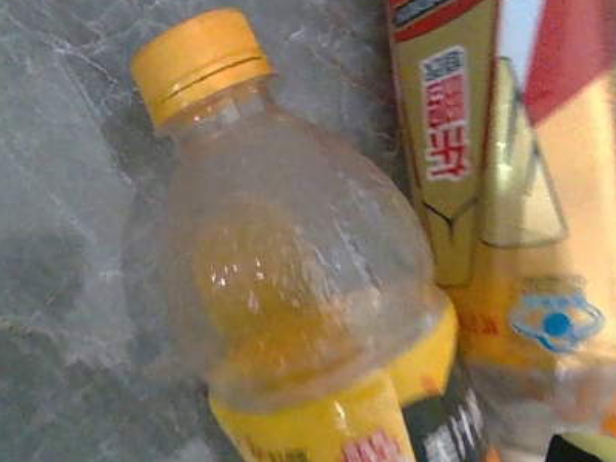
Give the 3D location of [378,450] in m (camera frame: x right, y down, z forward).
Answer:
(0.014, 0.045, 0.125)

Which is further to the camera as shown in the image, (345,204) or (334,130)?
(334,130)

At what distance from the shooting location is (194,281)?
0.130 m

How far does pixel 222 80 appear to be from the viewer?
129 millimetres

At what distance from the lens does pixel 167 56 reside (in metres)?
0.129

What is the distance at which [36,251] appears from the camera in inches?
5.98

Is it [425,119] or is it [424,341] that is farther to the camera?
[425,119]

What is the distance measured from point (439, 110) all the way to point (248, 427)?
9.7 centimetres

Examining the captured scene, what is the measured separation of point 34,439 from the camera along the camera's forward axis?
14.9 centimetres

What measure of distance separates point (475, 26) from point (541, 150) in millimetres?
36

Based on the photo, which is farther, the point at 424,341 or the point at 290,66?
the point at 290,66

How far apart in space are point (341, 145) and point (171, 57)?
0.138ft

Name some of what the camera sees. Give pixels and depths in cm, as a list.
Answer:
- orange-capped bottle [304,334]: 12.4 cm

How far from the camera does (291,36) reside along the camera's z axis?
0.188 m

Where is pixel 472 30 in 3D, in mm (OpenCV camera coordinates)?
(41, -51, 159)

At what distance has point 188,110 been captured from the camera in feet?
0.428

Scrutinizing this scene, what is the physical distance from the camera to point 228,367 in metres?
0.129

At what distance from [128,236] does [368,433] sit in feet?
0.272
